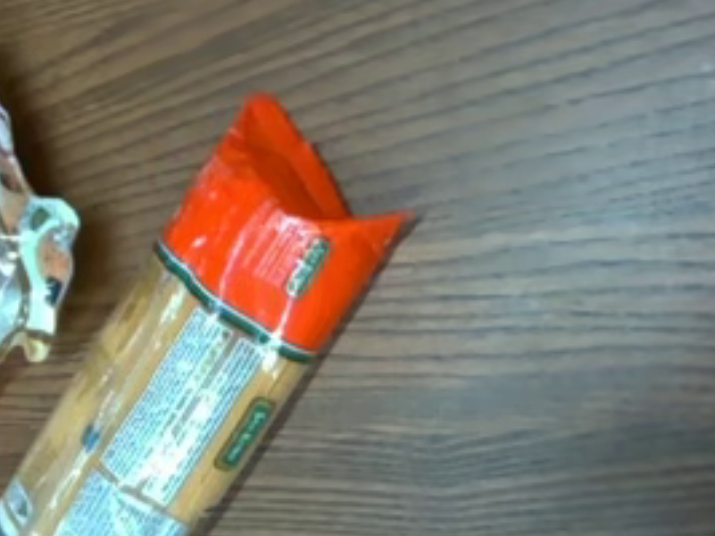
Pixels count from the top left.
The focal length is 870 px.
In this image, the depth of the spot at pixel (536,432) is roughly 33 centimeters.
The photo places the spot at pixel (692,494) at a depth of 31 centimeters.
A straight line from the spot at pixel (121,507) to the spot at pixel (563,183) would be 21 centimeters long.
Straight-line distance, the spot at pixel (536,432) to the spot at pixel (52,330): 20 centimeters.
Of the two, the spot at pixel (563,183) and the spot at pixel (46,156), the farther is the spot at pixel (46,156).
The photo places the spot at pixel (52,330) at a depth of 37 centimeters.
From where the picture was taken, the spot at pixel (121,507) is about 33 centimeters away.
